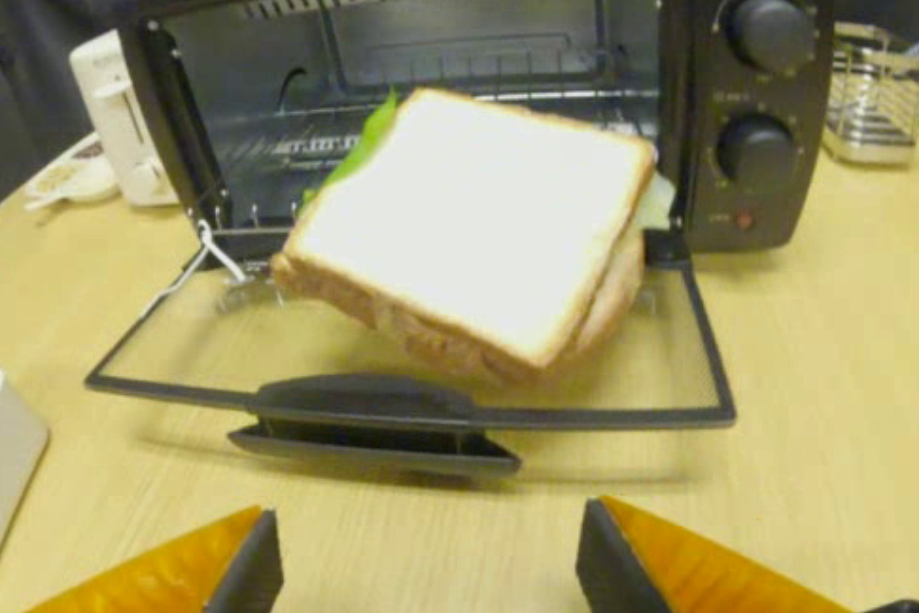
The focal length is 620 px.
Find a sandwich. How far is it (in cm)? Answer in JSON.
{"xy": [464, 237], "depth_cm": 19.0}
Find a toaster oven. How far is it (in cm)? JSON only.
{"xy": [312, 35], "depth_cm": 42.5}
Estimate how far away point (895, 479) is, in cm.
17.3
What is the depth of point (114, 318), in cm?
33.8
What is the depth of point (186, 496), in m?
0.223
